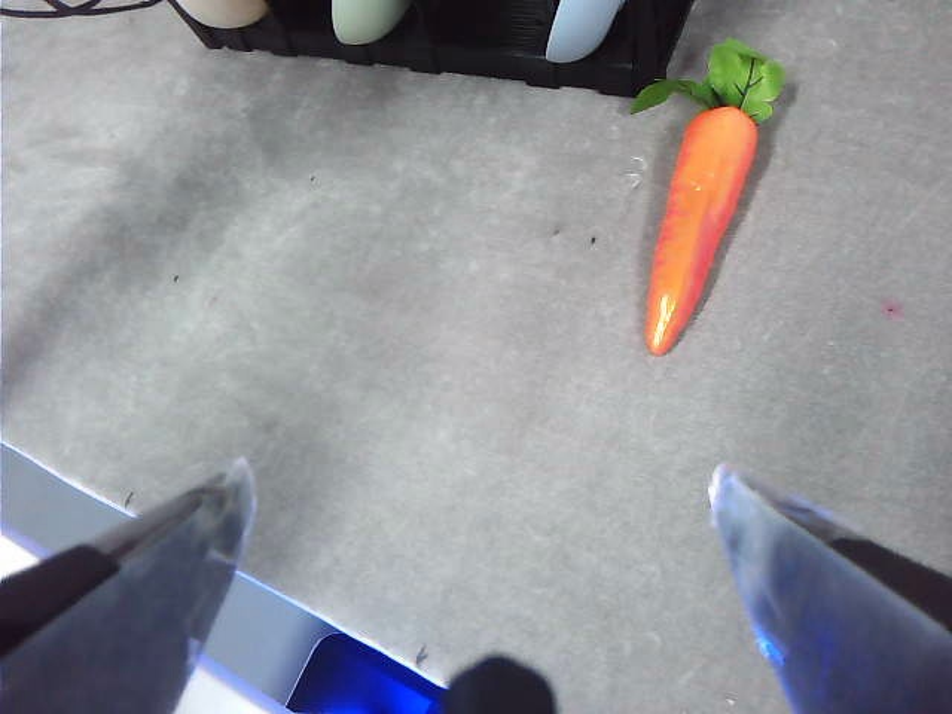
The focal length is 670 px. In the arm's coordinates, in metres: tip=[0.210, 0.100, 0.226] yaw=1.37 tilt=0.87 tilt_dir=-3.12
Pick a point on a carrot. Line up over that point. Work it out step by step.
Carrot: pixel (738, 89)
Going straight down, the gripper lands at: (596, 609)
Offset right in the picture ≈ 0.101 m
Offset up in the picture ≈ 0.266 m
Picture right, in the arm's axes = (cos(yaw), sin(yaw)) = (cos(1.37), sin(1.37)) = (0.199, 0.980)
Picture up, in the arm's axes = (-sin(yaw), cos(yaw)) = (-0.980, 0.199)
Move = offset right * picture right + offset up * picture up = 0.101 * (0.199, 0.980) + 0.266 * (-0.980, 0.199) = (-0.241, 0.152) m
Goal = tip + move = (0.210, 0.100) + (-0.241, 0.152) = (-0.031, 0.252) m
Distance to move = sqrt((-0.241)^2 + 0.152^2) = 0.285 m
Already lined up (within 0.02 m)? 0.285 >= 0.02, so no
